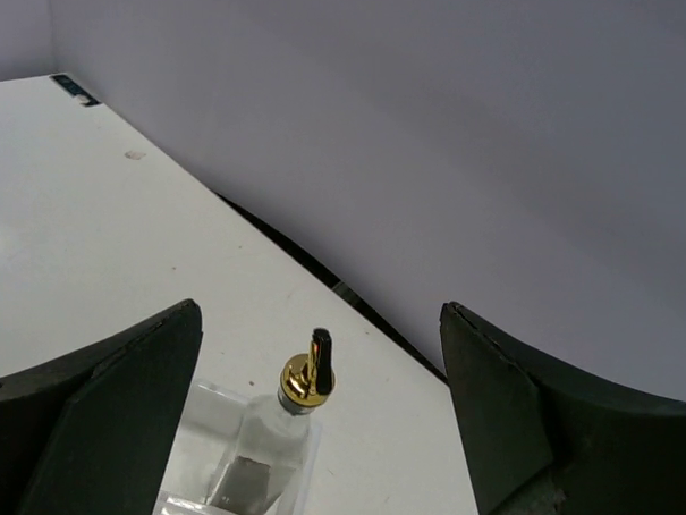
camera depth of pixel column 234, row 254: 70.0 centimetres
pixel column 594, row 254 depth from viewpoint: 50.0 centimetres
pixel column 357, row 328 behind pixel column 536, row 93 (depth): 22.0 centimetres
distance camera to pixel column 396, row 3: 51.2 centimetres
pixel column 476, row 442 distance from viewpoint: 11.2 centimetres
